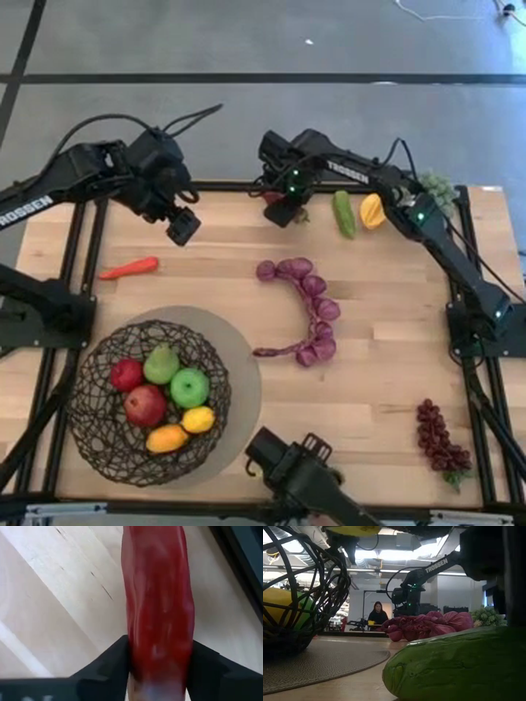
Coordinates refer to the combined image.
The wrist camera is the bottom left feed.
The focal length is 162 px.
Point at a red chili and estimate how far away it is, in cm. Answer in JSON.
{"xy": [158, 601], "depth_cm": 7.3}
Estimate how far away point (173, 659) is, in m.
0.08
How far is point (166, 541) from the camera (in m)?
0.07
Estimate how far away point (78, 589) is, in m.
0.09
